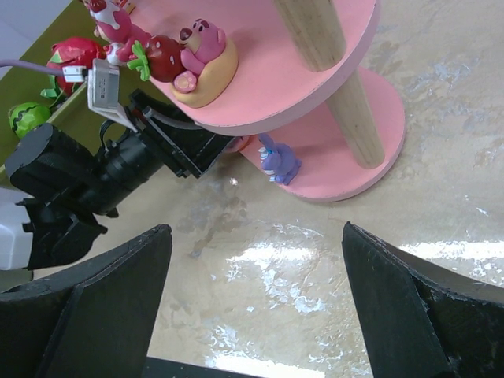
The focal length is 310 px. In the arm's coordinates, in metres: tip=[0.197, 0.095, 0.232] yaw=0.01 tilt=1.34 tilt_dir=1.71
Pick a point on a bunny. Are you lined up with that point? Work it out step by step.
Bunny: pixel (280, 161)
Where the gripper would land, going straight down: (359, 287)
Error right in the image ≈ -0.041 m
Error up in the image ≈ 0.114 m
Image right, in the arm's axes = (cos(yaw), sin(yaw)) = (cos(0.01), sin(0.01)) = (1.000, 0.010)
Image up, in the arm's axes = (-sin(yaw), cos(yaw)) = (-0.010, 1.000)
Move = error right × image right + error up × image up = -0.041 × (1.000, 0.010) + 0.114 × (-0.010, 1.000) = (-0.042, 0.114) m
Target = tip + move = (0.197, 0.095) + (-0.042, 0.114) = (0.155, 0.209) m
Length of the move = √((-0.042)² + 0.114²) = 0.121 m
Lined up (within 0.02 m)? 0.121 ≥ 0.02, so no
